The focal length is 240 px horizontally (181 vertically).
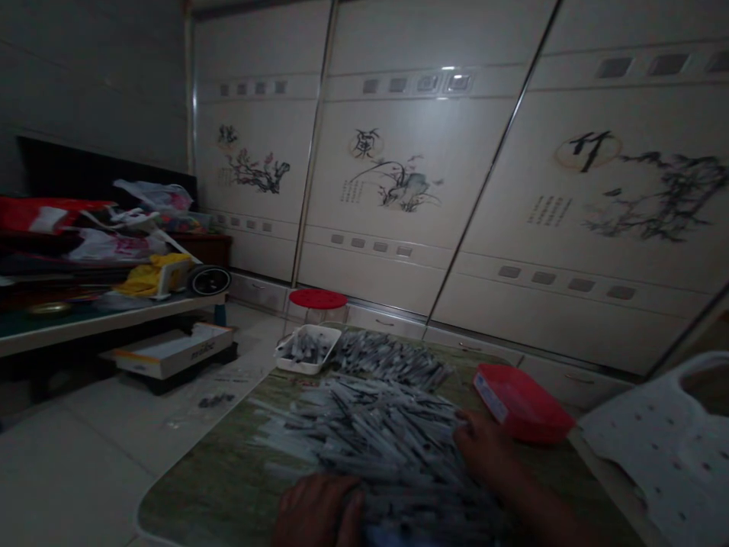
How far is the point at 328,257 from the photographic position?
64.04 inches

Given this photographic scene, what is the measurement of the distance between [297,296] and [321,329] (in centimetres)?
63.9

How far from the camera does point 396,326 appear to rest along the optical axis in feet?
4.776

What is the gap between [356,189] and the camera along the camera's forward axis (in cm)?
144.8

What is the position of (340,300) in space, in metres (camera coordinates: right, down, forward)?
(-0.143, 0.214, 1.434)

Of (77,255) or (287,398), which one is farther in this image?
(77,255)

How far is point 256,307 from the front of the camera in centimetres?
189.7

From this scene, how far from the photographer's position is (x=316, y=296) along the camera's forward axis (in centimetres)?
143.6

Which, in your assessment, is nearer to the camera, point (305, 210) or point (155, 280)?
point (155, 280)

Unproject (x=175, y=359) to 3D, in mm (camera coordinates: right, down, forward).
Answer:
(-786, 475, 1011)

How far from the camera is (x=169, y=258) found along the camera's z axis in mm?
1177

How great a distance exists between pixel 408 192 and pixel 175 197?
1593 mm

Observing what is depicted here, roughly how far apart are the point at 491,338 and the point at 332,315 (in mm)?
1013

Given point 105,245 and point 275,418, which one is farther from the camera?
point 105,245

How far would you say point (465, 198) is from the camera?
3.970 ft

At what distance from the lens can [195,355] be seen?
107.3 centimetres

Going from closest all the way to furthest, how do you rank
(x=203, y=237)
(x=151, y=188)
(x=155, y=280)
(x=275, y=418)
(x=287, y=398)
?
(x=275, y=418)
(x=287, y=398)
(x=155, y=280)
(x=151, y=188)
(x=203, y=237)

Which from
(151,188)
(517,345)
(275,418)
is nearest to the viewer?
(275,418)

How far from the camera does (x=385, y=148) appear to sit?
4.303 ft

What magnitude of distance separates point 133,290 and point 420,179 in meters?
1.542

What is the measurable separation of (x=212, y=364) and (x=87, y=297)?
0.639 m

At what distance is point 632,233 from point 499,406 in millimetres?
1144

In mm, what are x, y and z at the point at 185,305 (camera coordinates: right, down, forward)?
(-894, 215, 1224)
